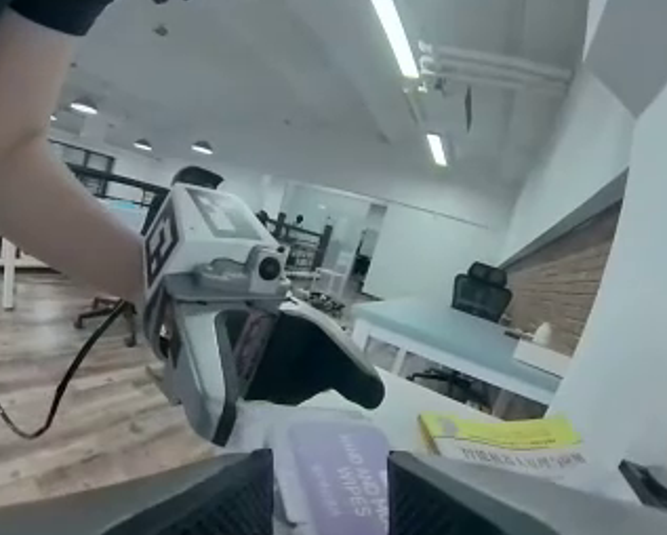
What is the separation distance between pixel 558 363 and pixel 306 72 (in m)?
4.43

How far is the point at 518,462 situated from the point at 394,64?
13.483 ft

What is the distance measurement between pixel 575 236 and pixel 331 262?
3.67 metres

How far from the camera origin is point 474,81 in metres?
2.91

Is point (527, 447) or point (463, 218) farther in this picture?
point (463, 218)

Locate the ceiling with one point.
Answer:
(299,49)

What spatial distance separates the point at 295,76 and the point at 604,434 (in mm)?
4854

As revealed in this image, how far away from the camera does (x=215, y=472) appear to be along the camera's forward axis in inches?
2.83

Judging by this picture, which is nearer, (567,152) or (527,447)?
(527,447)

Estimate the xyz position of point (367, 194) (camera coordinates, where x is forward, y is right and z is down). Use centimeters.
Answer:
(524.6, 55.9, -121.3)

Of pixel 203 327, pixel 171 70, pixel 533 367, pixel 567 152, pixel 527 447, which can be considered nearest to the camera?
pixel 203 327

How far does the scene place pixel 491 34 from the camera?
8.112ft

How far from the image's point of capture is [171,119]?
17.431 ft

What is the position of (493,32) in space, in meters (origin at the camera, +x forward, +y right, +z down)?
(2.436, 1.455, -2.182)

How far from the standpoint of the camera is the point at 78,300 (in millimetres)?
2262

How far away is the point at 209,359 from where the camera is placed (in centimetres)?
14.5

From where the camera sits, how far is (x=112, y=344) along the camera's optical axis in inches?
70.31

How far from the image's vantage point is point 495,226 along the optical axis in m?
4.81
